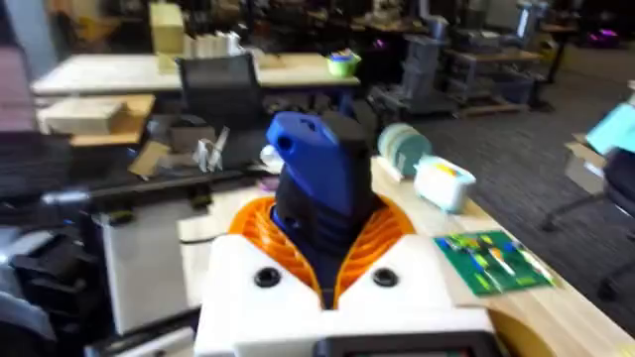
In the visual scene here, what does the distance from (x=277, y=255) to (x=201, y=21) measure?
3902 millimetres

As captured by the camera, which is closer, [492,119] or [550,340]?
[550,340]

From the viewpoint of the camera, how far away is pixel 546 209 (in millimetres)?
2128

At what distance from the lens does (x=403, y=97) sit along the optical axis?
358.4 cm

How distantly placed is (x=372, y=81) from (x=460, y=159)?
1.70 meters

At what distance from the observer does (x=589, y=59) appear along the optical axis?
4430mm

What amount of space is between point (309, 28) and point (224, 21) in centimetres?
114.0

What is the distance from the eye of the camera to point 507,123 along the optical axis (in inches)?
133.38

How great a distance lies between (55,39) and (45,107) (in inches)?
56.08

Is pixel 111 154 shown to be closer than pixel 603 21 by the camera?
Yes

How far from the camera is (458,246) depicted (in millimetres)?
658

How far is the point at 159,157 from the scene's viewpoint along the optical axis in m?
1.15

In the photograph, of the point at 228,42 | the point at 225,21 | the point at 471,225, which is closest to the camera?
the point at 471,225

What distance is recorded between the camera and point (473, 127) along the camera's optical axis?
3.21m

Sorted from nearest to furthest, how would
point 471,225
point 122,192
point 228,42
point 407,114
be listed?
1. point 122,192
2. point 471,225
3. point 228,42
4. point 407,114

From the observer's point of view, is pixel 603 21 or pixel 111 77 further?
pixel 603 21

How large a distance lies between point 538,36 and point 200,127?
399.5 centimetres

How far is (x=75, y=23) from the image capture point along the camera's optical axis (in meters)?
2.75

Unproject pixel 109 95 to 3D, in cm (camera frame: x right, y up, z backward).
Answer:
(-91.8, 33.6, -157.3)

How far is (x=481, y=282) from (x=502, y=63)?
361.7 centimetres

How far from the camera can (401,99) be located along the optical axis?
3.52 meters

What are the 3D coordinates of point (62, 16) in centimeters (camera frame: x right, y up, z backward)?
(-183.8, 111.2, -257.1)

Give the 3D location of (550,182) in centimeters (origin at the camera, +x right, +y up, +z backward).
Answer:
(151.9, -6.5, -241.9)
